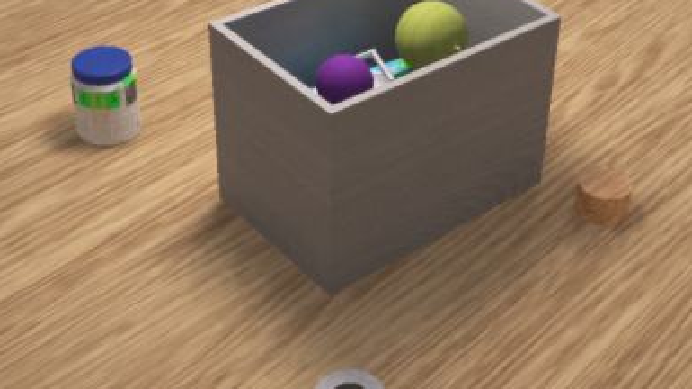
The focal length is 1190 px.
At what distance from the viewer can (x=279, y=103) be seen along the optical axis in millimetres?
1146

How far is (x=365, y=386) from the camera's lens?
109.4 centimetres

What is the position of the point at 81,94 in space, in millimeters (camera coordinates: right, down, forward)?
(-291, -112, 1366)

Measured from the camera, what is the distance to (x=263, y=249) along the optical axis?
126.9 cm

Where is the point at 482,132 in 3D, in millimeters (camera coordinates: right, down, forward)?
(142, -64, 1237)

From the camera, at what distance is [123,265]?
1.25 metres

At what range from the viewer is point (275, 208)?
1236 mm

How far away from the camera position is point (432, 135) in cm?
118.6

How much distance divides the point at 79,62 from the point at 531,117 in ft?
1.66

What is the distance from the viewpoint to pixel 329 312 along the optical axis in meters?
1.20

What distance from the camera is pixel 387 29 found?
1.35 m

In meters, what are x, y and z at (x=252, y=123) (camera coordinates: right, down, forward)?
(-0.093, -0.071, 1.207)

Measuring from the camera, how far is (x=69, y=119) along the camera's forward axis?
1451mm
